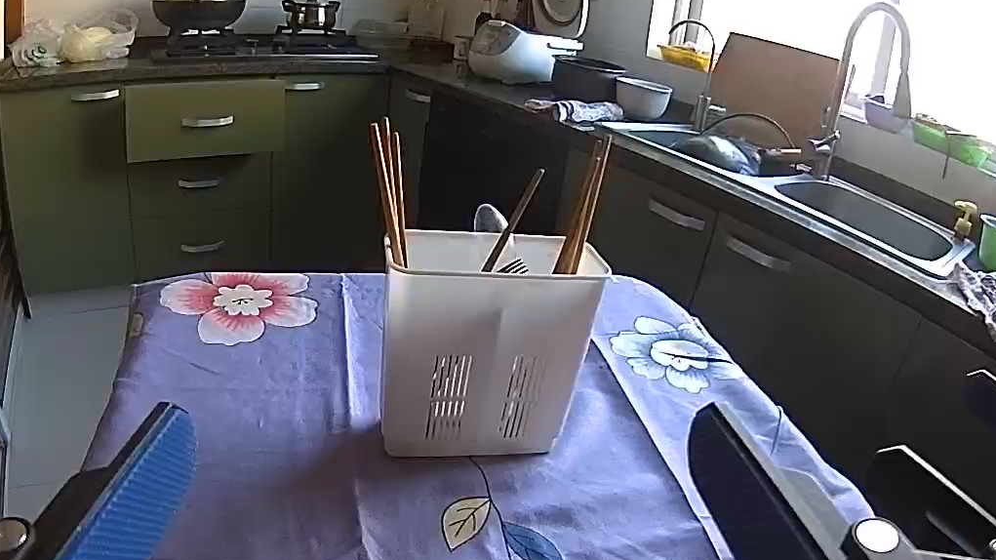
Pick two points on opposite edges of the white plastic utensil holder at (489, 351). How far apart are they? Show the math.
Real span ≈ 13.7 cm
Edge pixels: (384, 342), (585, 350)
Span in pixels = √((585 − 384)² + (350 − 342)²) = 201 px
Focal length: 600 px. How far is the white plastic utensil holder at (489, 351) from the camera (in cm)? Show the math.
Depth = focal length × real span / span in pixels = 600 × 13.7 / 201 = 40.9 cm
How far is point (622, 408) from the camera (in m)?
0.501
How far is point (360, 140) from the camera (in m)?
1.989
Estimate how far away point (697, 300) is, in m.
1.008
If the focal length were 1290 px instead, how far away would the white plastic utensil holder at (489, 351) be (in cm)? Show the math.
Depth = focal length × real span / span in pixels = 1290 × 13.7 / 201 = 87.9 cm
